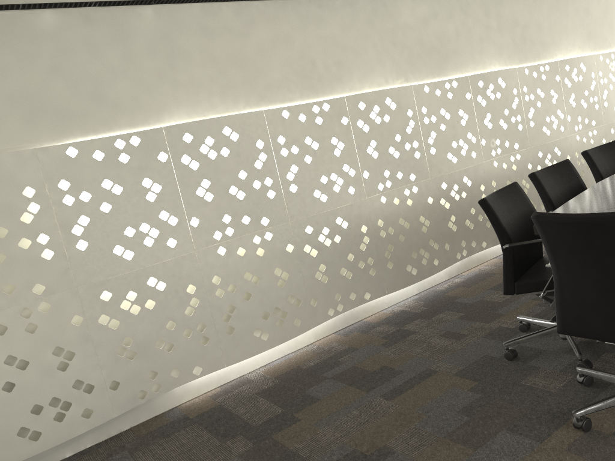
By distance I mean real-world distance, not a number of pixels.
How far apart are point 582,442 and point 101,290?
2.06m

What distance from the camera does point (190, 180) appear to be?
9.04 ft

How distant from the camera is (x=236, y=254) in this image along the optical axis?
292 centimetres

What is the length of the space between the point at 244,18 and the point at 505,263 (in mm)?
1935

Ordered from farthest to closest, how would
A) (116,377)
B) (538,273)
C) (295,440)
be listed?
(116,377) → (538,273) → (295,440)

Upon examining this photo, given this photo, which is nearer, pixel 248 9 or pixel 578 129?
pixel 248 9

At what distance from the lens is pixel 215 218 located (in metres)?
2.84

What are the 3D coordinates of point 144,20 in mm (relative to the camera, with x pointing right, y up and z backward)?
(-824, 1064, -2692)

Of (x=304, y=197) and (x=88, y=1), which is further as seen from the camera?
(x=304, y=197)

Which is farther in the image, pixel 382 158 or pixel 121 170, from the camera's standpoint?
pixel 382 158

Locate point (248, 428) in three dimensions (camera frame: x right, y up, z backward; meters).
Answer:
(-0.26, -0.88, -2.35)

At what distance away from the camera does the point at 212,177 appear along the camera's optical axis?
282cm

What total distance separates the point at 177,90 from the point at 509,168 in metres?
2.71

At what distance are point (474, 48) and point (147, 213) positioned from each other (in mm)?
2844

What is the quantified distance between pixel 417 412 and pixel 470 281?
1.75 metres

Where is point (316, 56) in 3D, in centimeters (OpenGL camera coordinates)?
(5, 107, -327)

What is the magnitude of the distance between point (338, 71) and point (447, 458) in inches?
93.4

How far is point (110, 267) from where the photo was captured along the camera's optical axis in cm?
252

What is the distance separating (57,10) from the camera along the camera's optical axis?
247cm

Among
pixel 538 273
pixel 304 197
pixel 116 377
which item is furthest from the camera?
pixel 304 197

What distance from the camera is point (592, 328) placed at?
1.75 meters

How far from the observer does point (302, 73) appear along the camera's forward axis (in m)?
3.21

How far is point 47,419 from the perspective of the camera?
93.3 inches
